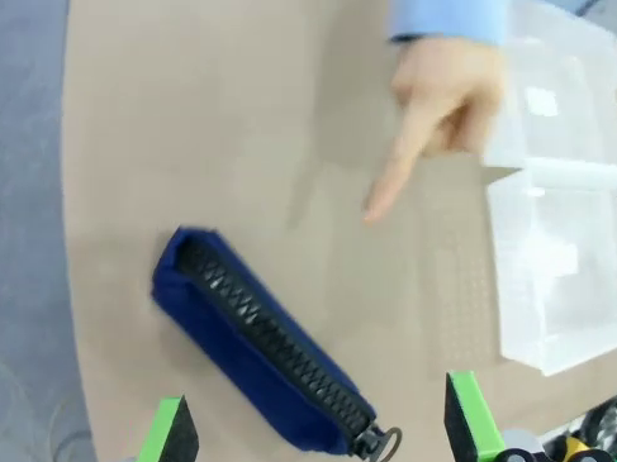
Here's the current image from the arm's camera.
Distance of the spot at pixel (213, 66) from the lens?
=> Roughly 393mm
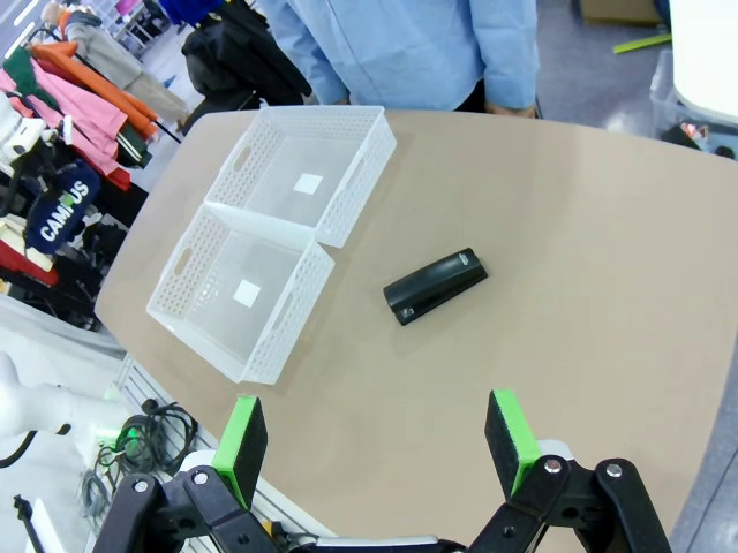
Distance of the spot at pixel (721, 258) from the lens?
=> Roughly 342mm
